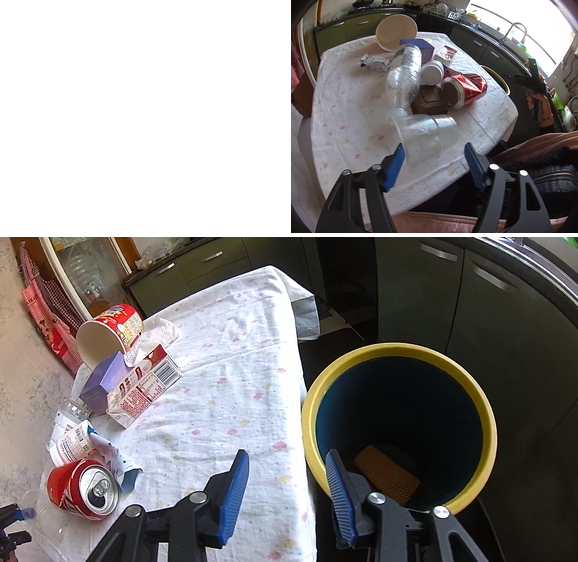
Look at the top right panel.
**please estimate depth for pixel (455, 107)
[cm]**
about 24.0 centimeters

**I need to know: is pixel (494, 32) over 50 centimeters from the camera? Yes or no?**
yes

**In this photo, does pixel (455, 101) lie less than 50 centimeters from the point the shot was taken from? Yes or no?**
yes

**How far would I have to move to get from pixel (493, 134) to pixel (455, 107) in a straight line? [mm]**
about 132 millimeters

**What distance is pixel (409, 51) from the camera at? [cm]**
about 20.8 centimeters

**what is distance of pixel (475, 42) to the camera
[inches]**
about 30.3 inches

